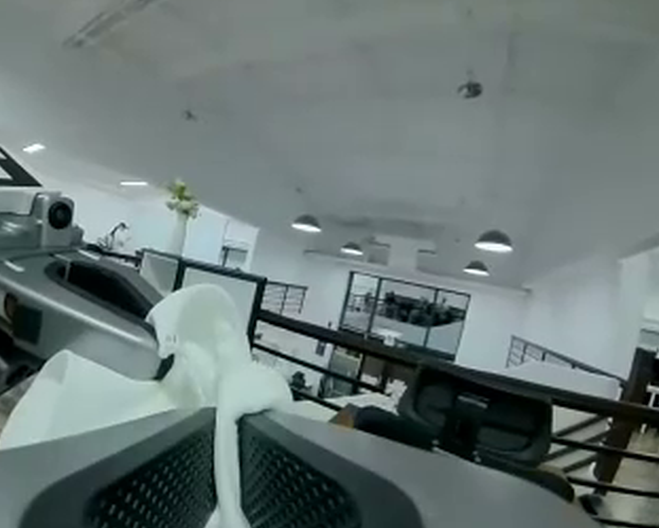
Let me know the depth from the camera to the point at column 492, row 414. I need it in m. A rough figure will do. 0.6 m from the camera.
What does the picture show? A tilted view of a bright indoor space with white walls, hanging dome lamps, dark railings, and grey equipment with a white item in the foreground.
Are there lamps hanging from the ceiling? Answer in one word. Yes
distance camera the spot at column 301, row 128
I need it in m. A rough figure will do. 4.9 m.
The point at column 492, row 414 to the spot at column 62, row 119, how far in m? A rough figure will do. Roughly 5.5 m.
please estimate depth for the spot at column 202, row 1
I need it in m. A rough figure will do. Roughly 2.5 m from the viewpoint.
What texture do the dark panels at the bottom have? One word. Perforated
